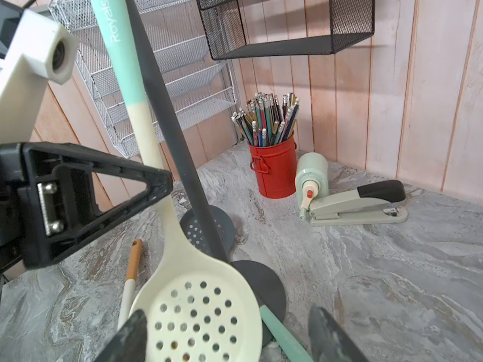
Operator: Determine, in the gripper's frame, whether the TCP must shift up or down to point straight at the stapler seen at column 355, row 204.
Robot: down
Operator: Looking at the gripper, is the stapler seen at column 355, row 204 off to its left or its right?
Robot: right
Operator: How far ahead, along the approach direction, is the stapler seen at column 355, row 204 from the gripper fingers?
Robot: about 30.9 cm
